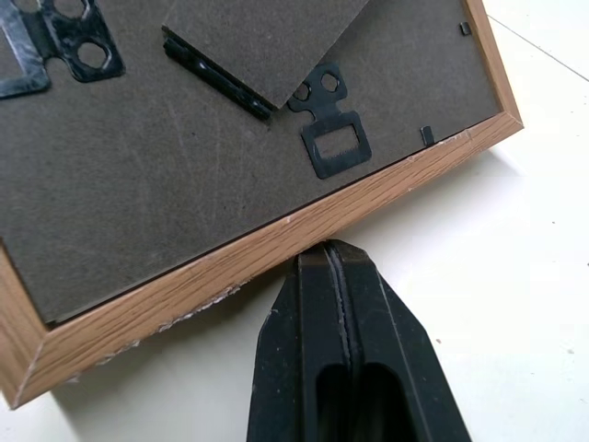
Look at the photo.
Quick check: how far is point column 275, row 96 from point column 472, row 253? [inches] Answer: 3 inches
Under 10 inches from the camera, point column 472, row 253? Answer: Yes
Tell me if point column 403, row 182 is nearer to the camera than 7 inches. Answer: Yes
